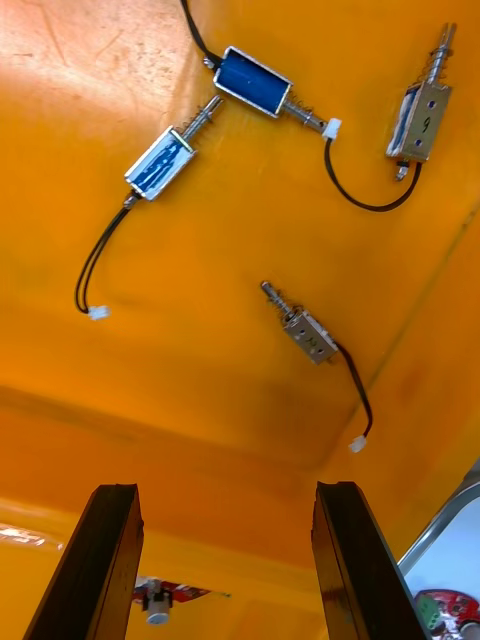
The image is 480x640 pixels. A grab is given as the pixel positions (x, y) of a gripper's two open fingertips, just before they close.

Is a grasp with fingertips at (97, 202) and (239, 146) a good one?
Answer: Yes

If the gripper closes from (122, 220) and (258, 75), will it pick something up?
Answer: No

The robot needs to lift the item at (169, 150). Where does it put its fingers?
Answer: [[147, 111], [210, 176]]

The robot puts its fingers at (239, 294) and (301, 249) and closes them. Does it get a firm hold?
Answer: No

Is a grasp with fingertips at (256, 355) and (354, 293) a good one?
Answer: Yes

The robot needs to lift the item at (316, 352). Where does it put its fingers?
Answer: [[267, 337], [324, 293]]

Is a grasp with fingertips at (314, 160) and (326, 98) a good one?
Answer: No

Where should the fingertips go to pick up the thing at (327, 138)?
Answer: [[291, 175], [352, 155]]

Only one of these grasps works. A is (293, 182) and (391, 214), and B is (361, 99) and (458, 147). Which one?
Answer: B

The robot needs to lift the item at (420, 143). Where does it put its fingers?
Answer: [[372, 109], [446, 144]]

